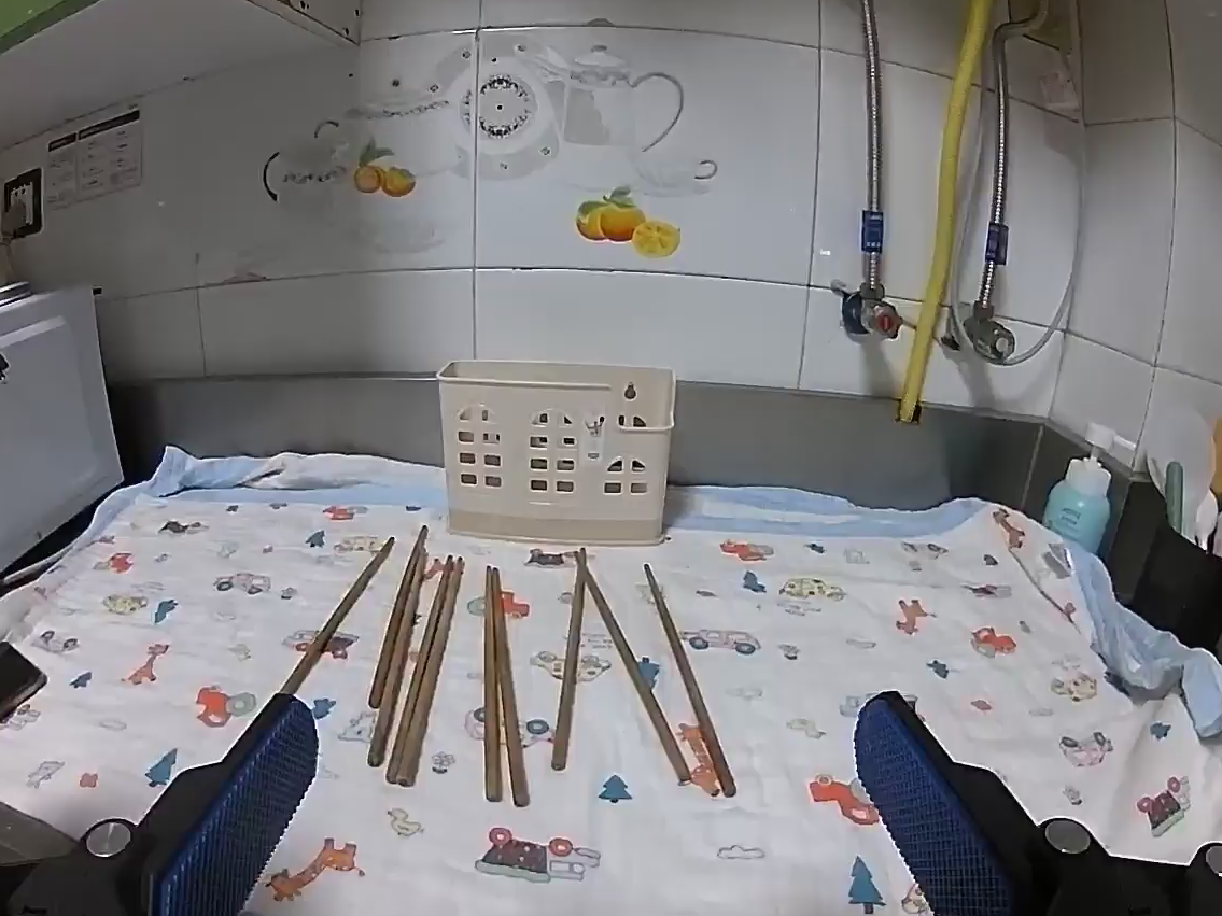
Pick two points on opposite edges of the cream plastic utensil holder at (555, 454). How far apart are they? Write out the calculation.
Actual size ~ 18.9 cm
Edge pixels: (445, 448), (667, 458)
Size in pixels = sqrt((667 - 445)**2 + (458 - 448)**2) = 222 px
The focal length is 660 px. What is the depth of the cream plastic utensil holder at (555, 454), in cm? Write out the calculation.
Distance from the camera = focal length * actual size / size in pixels = 660 * 18.9 / 222 = 56.2 cm
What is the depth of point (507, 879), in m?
0.28
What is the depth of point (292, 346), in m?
0.67
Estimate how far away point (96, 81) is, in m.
0.43
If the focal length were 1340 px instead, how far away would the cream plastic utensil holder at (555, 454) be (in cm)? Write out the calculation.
Distance from the camera = focal length * actual size / size in pixels = 1340 * 18.9 / 222 = 114.1 cm
